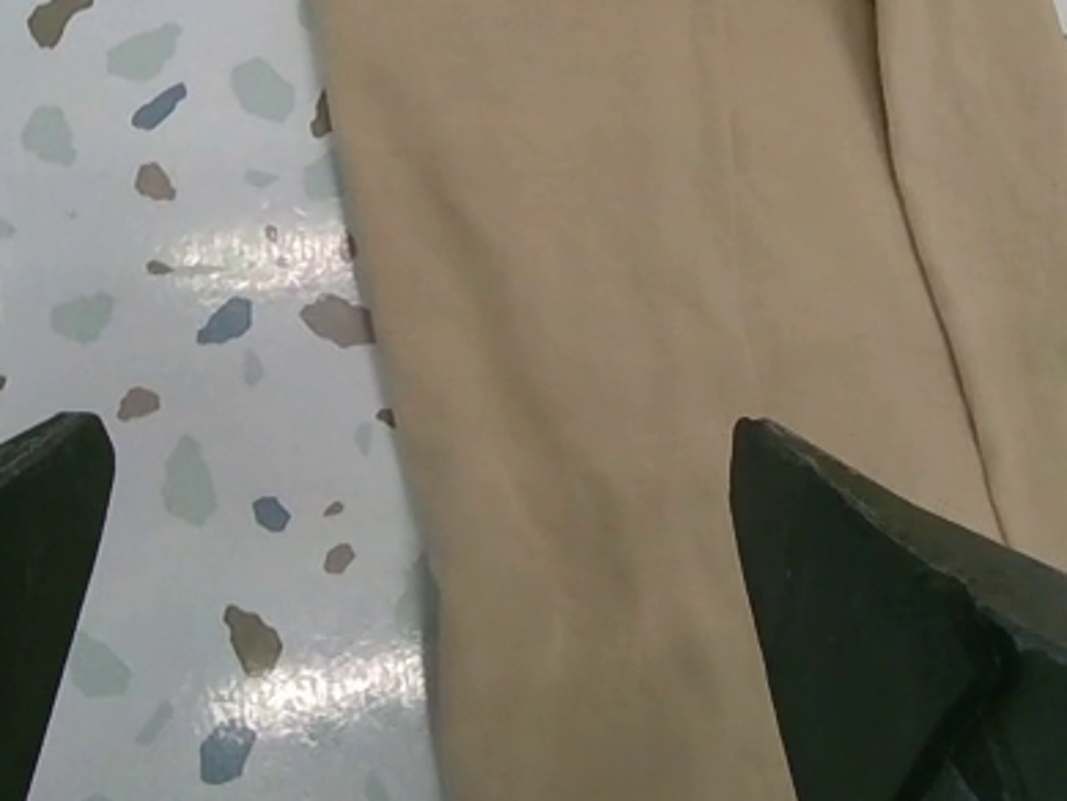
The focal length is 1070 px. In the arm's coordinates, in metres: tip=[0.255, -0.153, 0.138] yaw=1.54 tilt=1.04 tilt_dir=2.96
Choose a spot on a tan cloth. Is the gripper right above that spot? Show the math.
Tan cloth: at (717, 133)
Spot straight below the gripper: (307, 448)
Error right in the image ≈ 0.114 m
Error up in the image ≈ 0.091 m
Image right, in the arm's axes = (cos(yaw), sin(yaw)) = (cos(1.54), sin(1.54)) = (0.031, 1.000)
Image up, in the arm's axes = (-sin(yaw), cos(yaw)) = (-1.000, 0.031)
Move = error right · image right + error up · image up = 0.114 · (0.031, 1.000) + 0.091 · (-1.000, 0.031) = (-0.087, 0.117) m
New position = tip + move = (0.255, -0.153) + (-0.087, 0.117) = (0.168, -0.036) m
Distance to move = √((-0.087)² + 0.117²) = 0.146 m
Lined up (within 0.02 m)? 0.146 ≥ 0.02, so no
